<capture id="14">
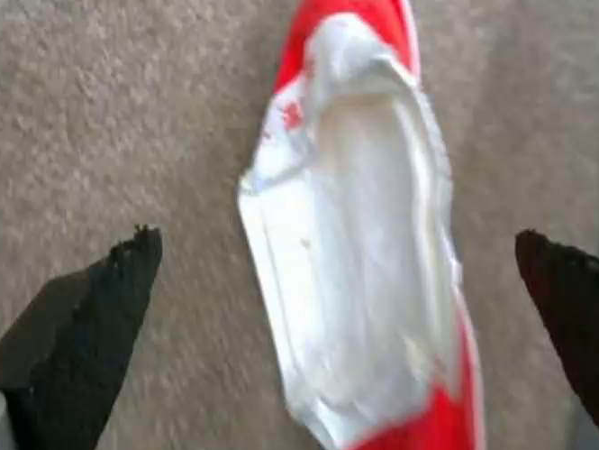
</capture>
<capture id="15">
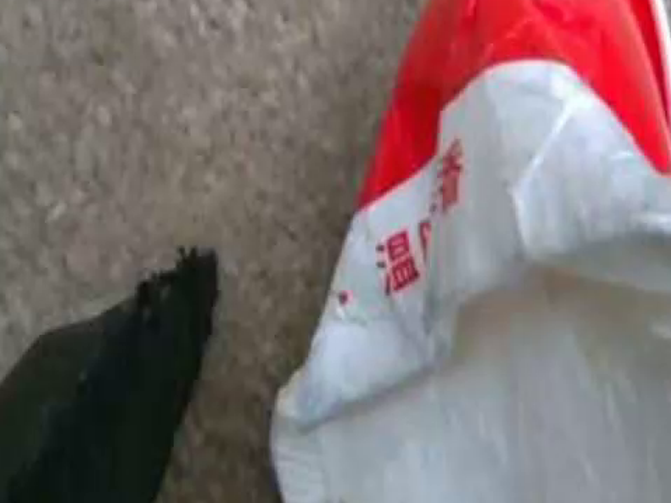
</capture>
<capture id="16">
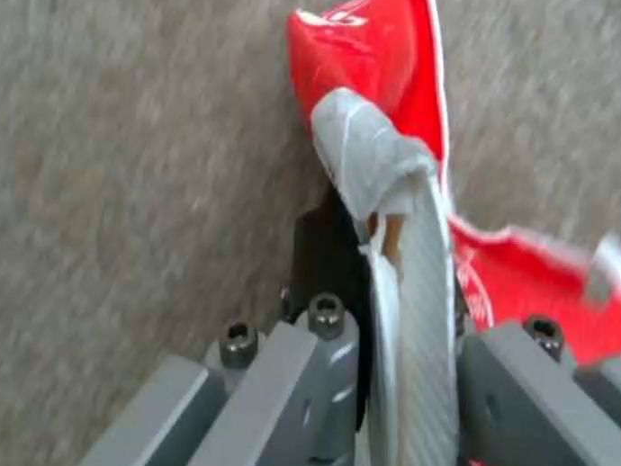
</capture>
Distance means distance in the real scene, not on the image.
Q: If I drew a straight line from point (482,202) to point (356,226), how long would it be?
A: about 7.5 centimeters
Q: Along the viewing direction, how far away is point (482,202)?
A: about 16.1 centimeters
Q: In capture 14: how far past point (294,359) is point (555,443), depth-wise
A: about 6.9 centimeters
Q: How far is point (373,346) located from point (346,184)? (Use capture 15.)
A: about 3.1 centimeters
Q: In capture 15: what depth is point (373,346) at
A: about 11.6 centimeters
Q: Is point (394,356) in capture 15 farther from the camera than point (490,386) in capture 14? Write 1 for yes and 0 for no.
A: 0
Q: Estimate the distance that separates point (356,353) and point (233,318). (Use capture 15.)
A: about 2.6 centimeters
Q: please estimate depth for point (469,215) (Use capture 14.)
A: about 22.5 centimeters
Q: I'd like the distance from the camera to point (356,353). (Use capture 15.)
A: about 11.6 centimeters
